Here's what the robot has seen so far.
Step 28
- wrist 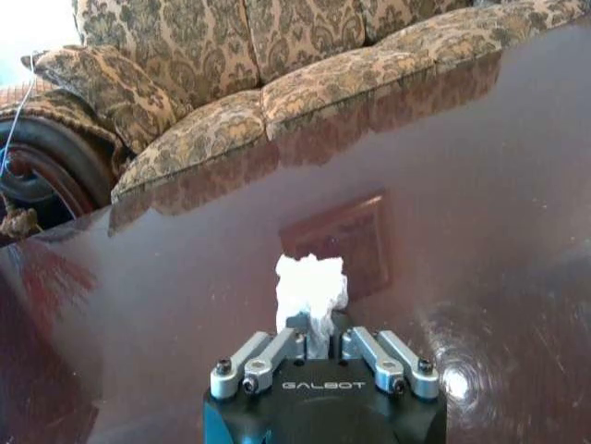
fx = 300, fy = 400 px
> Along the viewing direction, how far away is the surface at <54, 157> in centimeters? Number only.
91.9
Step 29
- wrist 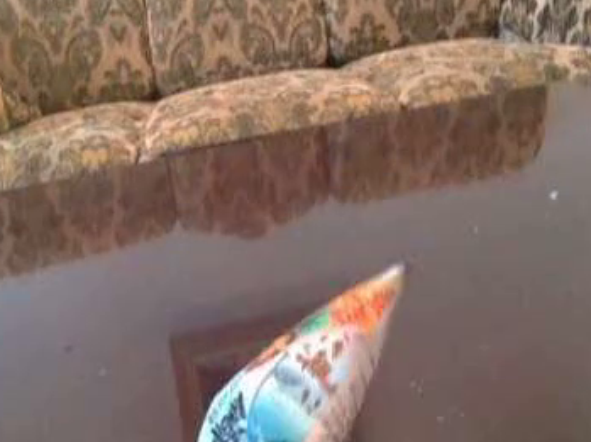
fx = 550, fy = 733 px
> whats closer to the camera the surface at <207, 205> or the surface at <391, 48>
surface at <207, 205>
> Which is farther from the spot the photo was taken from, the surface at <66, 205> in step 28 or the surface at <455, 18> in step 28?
surface at <455, 18> in step 28
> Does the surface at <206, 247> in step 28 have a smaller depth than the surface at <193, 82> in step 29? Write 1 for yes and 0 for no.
1
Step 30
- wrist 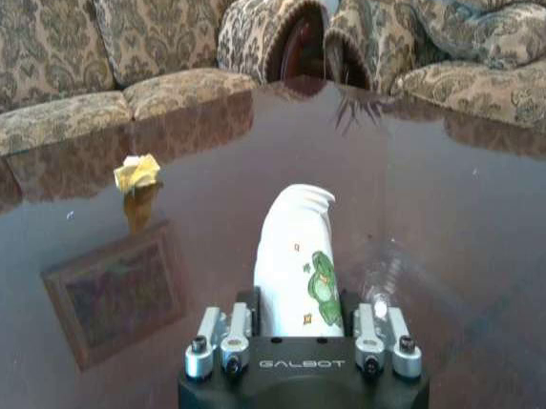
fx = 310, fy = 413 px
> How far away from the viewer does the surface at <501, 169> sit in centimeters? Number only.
37.3
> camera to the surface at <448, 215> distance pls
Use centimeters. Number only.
30.9
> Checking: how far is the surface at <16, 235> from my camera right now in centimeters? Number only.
37.9
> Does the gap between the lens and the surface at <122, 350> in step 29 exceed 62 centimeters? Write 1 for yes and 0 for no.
0
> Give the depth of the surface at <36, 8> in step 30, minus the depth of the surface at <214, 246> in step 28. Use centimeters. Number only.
99.1
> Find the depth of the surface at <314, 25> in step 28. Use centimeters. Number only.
137.6
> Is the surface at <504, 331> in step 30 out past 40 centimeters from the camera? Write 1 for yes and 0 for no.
0
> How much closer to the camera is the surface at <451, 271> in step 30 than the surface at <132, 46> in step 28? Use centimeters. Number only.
107.3
